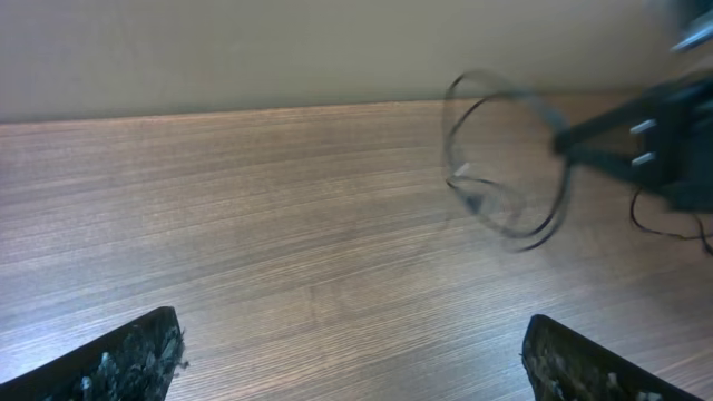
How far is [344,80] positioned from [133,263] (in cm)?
38.6

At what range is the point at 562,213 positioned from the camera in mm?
598

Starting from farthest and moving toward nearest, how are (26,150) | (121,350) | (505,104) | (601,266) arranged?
1. (505,104)
2. (601,266)
3. (26,150)
4. (121,350)

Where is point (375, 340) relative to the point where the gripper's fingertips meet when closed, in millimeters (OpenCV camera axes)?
(24, 132, 335)

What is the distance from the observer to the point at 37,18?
1.195 feet

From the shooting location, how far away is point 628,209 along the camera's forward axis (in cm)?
64.1

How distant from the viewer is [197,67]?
0.471 m

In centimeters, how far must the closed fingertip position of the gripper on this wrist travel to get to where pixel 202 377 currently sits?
35.1

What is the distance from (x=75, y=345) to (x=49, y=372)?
39.5 centimetres

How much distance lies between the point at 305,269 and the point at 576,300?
39.6 cm

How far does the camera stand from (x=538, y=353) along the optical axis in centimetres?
8.8

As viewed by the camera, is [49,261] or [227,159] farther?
[227,159]

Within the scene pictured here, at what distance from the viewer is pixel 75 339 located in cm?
36.1

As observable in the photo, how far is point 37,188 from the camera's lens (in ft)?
1.379

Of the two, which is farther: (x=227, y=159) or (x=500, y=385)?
(x=227, y=159)

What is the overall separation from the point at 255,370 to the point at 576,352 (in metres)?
0.379

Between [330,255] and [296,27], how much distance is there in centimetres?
29.6

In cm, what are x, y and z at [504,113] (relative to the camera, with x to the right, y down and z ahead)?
(27.9, -16.8, 68.3)

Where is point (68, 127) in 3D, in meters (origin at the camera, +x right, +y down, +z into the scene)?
(-0.375, -0.096, 0.464)

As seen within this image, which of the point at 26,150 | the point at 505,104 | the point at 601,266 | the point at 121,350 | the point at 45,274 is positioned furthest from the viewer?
the point at 505,104

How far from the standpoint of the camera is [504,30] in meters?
0.566

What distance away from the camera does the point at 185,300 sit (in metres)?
0.402

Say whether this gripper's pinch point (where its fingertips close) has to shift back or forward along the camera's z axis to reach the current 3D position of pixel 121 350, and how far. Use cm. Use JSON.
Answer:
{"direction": "back", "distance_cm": 2.3}

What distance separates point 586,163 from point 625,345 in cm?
40.3

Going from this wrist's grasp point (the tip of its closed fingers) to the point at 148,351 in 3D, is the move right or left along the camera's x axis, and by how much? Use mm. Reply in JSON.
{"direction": "left", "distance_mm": 46}

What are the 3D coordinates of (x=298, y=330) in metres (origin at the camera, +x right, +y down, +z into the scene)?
(-0.068, 0.148, 0.415)

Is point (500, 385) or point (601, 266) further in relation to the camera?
point (601, 266)
